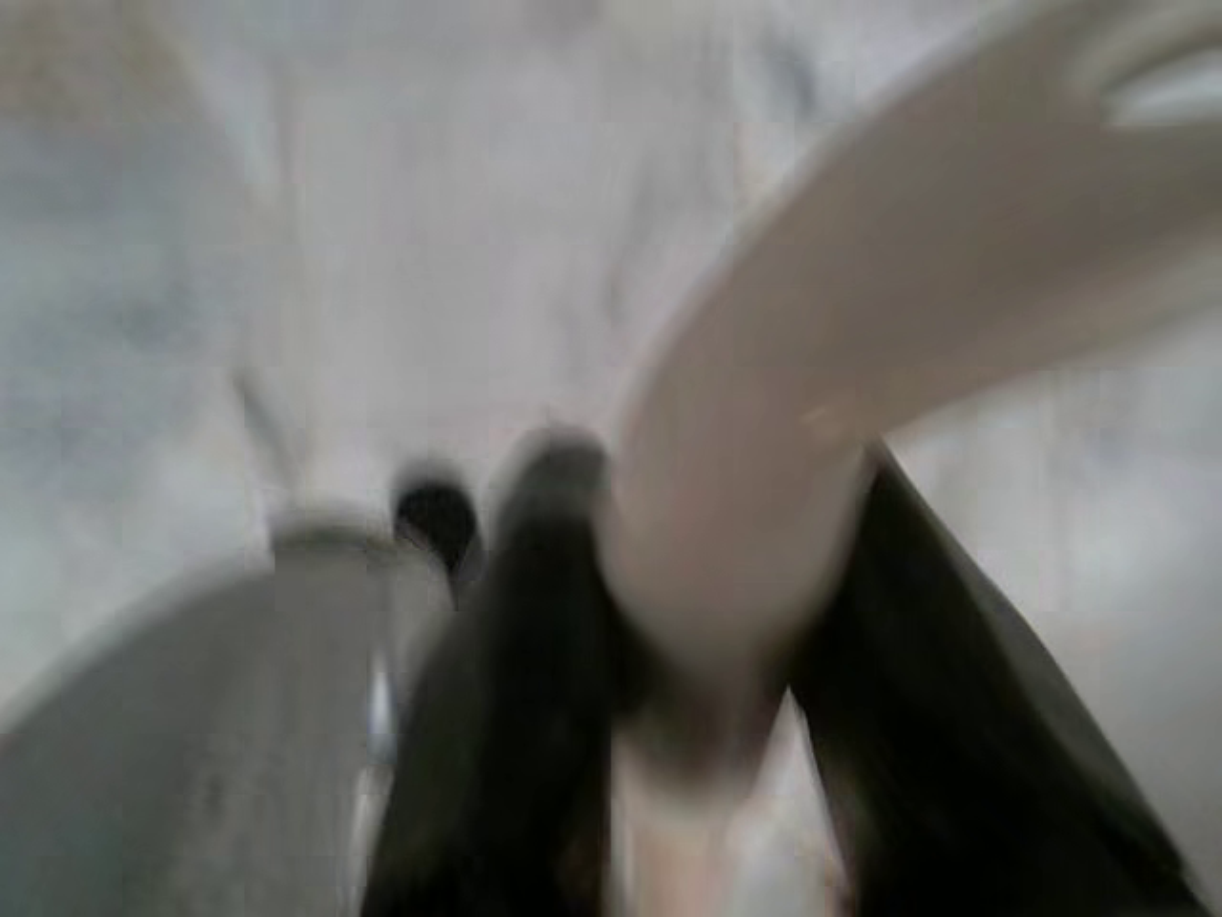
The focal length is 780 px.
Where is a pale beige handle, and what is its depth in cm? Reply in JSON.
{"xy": [986, 234], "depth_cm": 6.7}
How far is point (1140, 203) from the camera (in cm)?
6.2
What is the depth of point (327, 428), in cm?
62.8
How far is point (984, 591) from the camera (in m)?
0.067
